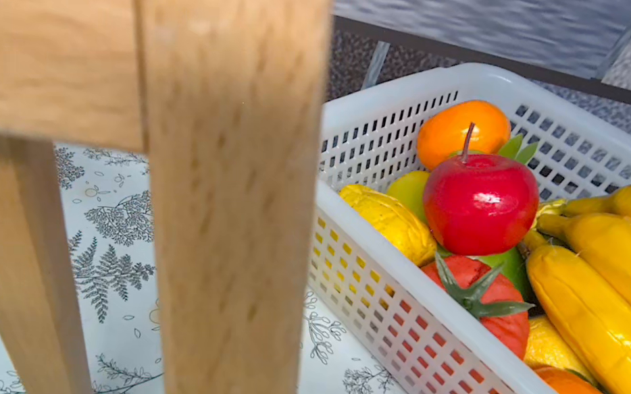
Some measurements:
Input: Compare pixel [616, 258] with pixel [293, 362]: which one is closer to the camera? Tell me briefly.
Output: It's pixel [293, 362].
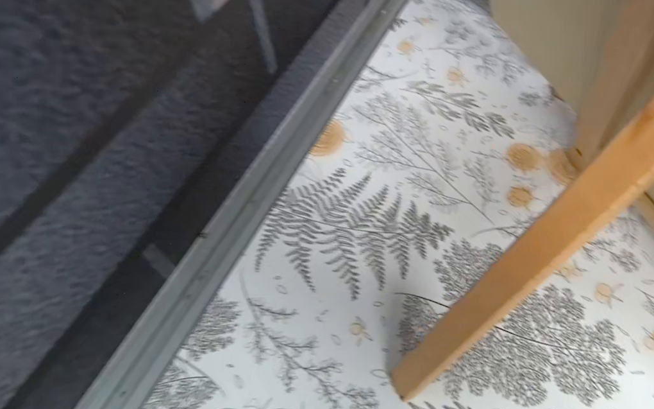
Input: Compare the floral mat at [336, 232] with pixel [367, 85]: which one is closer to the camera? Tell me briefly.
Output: It's the floral mat at [336, 232].
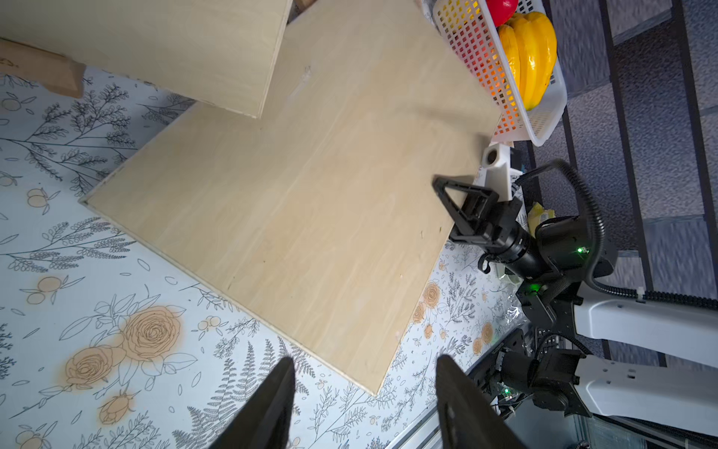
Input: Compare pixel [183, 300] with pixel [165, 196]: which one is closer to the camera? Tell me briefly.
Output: It's pixel [165, 196].
